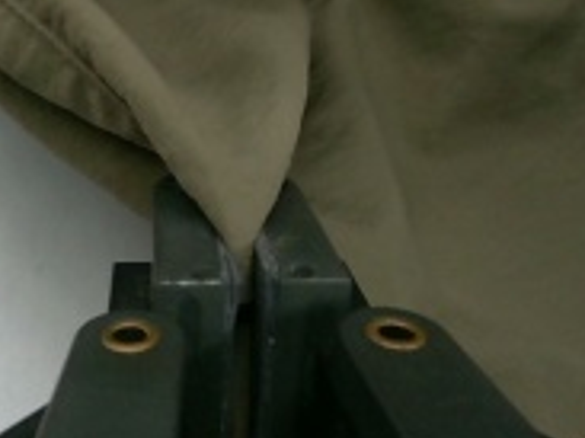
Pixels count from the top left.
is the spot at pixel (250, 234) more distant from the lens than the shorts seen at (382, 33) No
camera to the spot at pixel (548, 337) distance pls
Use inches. Somewhere near 8.8 in.
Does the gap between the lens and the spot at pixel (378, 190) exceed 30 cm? No
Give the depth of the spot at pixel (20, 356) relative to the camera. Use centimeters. Close to 17.3 cm.
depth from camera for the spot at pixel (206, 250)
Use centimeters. 8.9 cm or so.
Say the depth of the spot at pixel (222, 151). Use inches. 4.5 in, roughly.
